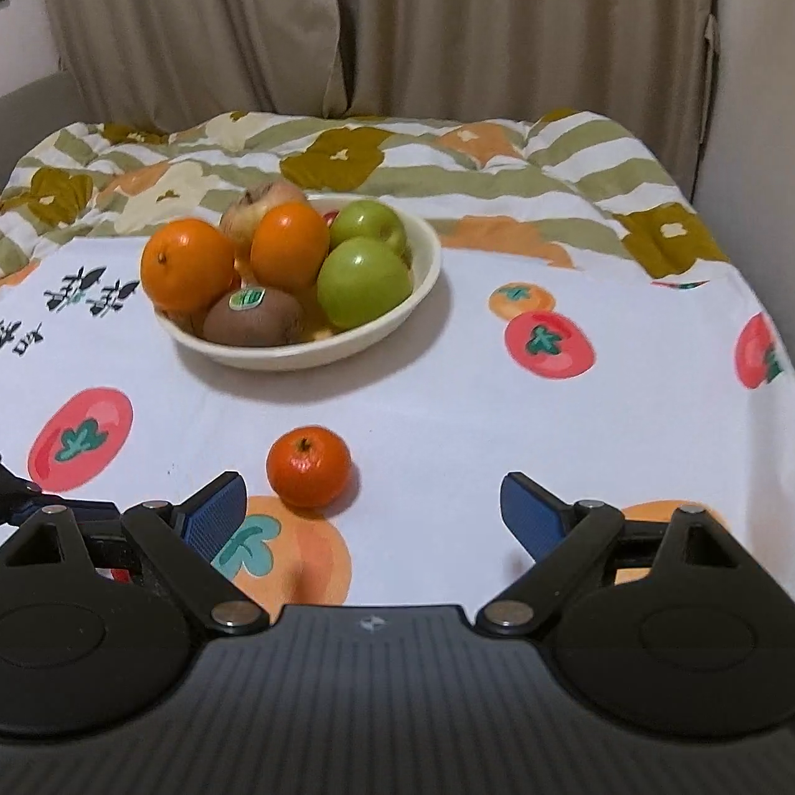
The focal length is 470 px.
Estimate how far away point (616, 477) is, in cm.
20.9
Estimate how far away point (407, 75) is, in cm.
114.1
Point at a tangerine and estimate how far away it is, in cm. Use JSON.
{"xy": [307, 465], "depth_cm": 19.9}
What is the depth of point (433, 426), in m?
0.244
